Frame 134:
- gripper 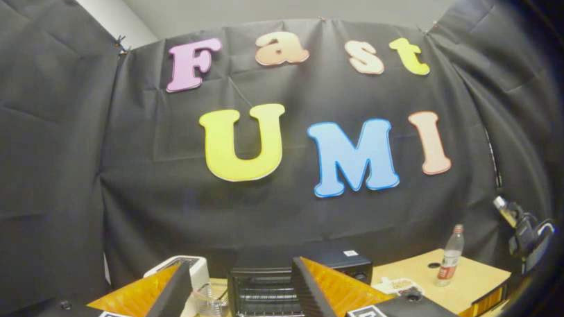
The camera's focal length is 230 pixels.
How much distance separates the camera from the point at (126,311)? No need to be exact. 59 mm.
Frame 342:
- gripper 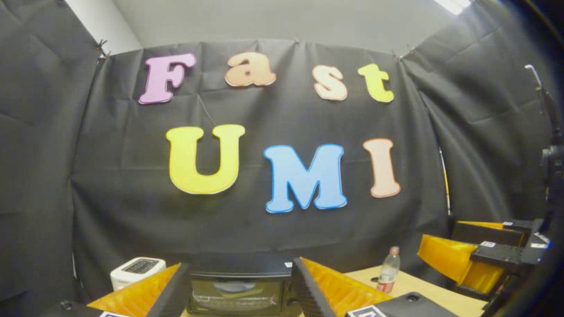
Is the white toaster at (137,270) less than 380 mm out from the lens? Nope.
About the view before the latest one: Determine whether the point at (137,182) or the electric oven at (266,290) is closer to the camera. The electric oven at (266,290).
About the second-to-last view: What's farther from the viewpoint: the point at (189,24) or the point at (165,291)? The point at (189,24).
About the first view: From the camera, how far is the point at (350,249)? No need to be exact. 551 mm.
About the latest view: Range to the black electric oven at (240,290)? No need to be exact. 508 mm.
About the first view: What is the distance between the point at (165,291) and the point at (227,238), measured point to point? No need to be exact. 737 mm.
